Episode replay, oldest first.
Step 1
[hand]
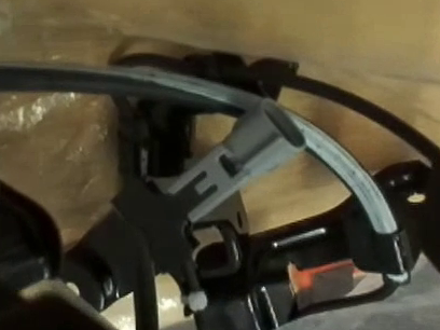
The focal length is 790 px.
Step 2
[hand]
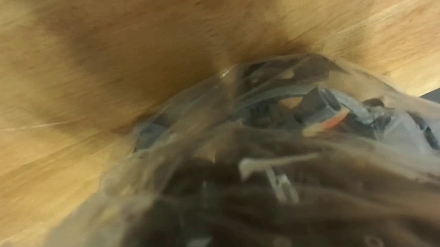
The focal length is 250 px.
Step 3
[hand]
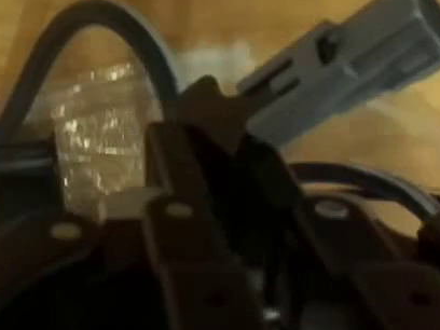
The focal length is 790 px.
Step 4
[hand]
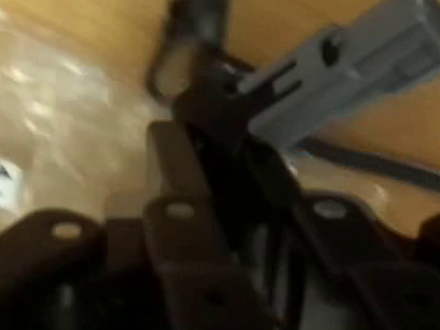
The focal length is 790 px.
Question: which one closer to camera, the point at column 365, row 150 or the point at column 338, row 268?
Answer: the point at column 338, row 268

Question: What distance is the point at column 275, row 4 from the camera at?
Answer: 13.1 inches

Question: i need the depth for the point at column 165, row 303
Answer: 3.9 inches

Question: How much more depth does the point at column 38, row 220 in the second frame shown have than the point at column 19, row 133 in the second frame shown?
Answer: 3.0 inches

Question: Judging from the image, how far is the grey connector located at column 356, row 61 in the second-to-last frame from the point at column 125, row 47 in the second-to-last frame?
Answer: 6.0 inches

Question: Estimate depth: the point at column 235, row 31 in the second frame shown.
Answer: 5.4 inches

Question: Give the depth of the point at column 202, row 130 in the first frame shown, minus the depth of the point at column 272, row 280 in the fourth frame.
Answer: 4.2 inches

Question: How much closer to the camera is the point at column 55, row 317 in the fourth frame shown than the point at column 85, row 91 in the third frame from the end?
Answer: 0.9 inches

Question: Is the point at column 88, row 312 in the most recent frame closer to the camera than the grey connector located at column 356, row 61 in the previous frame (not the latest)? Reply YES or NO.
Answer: YES

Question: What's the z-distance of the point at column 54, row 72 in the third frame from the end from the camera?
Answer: 5.0 inches

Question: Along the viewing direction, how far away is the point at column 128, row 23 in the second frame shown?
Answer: 4.7 inches

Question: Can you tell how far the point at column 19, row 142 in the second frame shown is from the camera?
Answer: 6.0 inches

